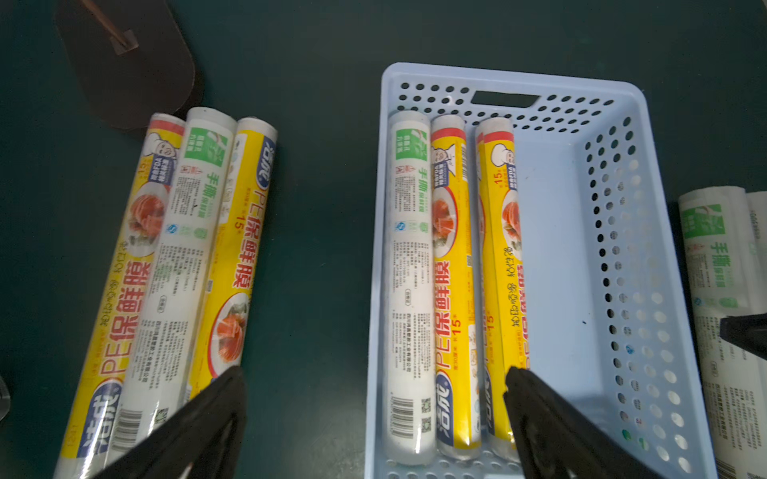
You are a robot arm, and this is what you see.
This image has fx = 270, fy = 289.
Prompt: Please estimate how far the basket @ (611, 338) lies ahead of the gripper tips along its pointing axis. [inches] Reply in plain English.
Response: Along the gripper's pointing direction, the basket lies ahead of the fingertips by 5.2 in.

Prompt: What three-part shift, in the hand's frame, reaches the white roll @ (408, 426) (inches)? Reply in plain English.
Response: Along the gripper's own axes, the white roll @ (408, 426) is offset from the fingertips by 0.9 in right, 5.4 in down and 2.5 in forward.

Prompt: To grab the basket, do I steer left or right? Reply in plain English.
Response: With respect to the fingers, the basket is located on the right.

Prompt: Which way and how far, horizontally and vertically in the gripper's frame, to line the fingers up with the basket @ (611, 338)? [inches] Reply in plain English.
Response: In gripper coordinates, pointing the fingers straight at the basket @ (611, 338) calls for a shift of 9.1 in right and 4.7 in down.

